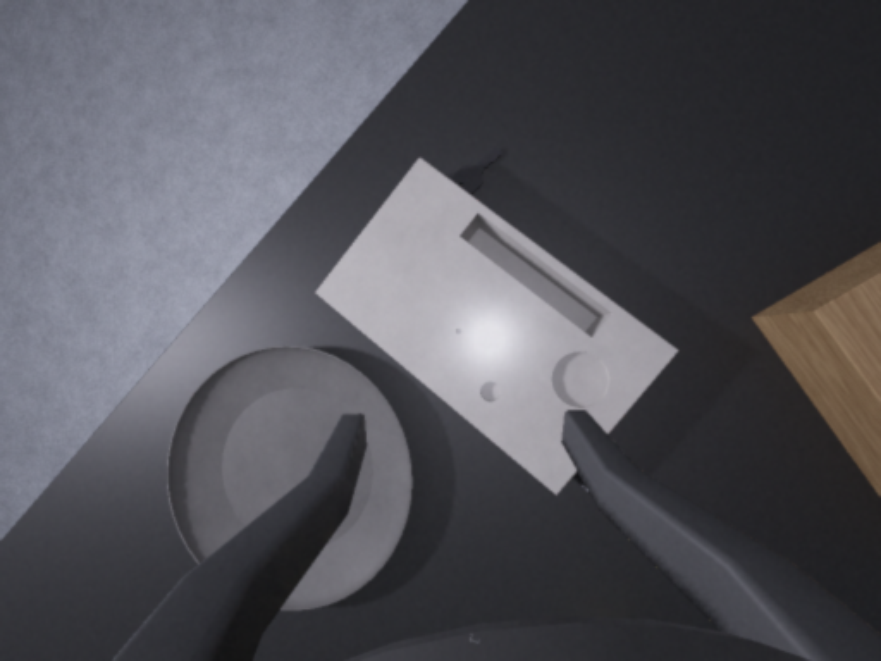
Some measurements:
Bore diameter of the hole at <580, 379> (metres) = 0.04 meters
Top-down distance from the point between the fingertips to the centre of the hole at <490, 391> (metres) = 0.01 meters
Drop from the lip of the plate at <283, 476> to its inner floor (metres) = 0.02 meters
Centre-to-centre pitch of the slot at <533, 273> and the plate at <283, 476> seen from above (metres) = 0.23 meters
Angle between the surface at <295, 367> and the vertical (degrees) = 68°
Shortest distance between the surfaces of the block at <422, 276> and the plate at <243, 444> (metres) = 0.03 meters
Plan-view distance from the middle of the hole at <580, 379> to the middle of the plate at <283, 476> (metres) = 0.22 meters
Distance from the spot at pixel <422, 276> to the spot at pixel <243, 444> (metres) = 0.20 meters
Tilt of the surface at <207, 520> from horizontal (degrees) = 23°
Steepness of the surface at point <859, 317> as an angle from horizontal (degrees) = 0°
